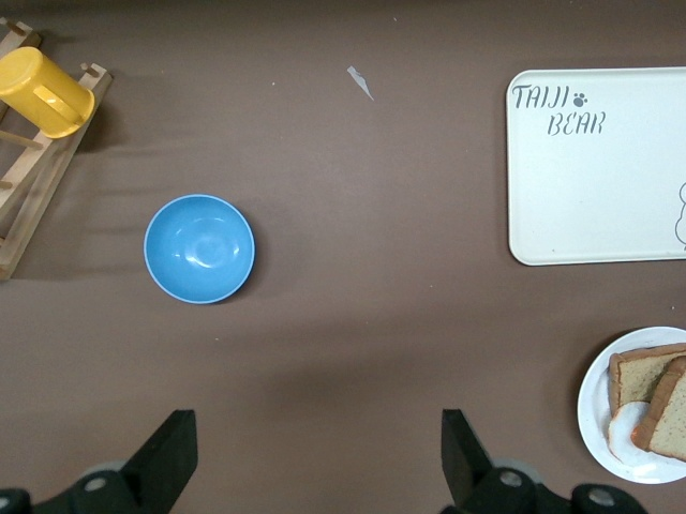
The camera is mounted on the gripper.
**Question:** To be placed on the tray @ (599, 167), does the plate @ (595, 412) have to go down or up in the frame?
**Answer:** Up.

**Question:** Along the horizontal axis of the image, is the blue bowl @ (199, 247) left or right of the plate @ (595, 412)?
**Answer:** Left.

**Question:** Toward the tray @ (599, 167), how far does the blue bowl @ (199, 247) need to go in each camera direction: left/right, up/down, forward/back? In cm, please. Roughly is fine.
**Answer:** Right 54cm; up 11cm; forward 3cm.

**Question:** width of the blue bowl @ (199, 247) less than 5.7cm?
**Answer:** No.

